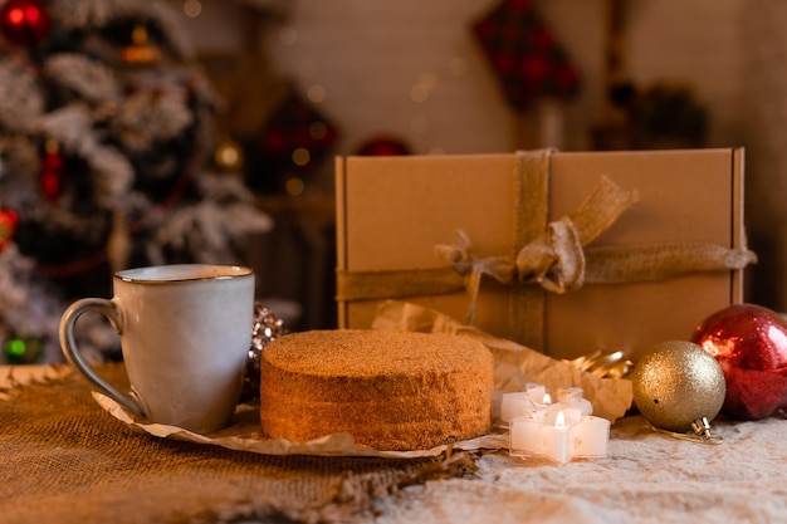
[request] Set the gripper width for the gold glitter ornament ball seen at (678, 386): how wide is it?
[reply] 6.0 centimeters
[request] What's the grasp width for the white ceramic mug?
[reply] 11.8 centimeters
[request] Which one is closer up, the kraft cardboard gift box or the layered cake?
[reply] The layered cake
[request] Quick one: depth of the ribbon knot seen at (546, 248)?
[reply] 88.1 centimeters
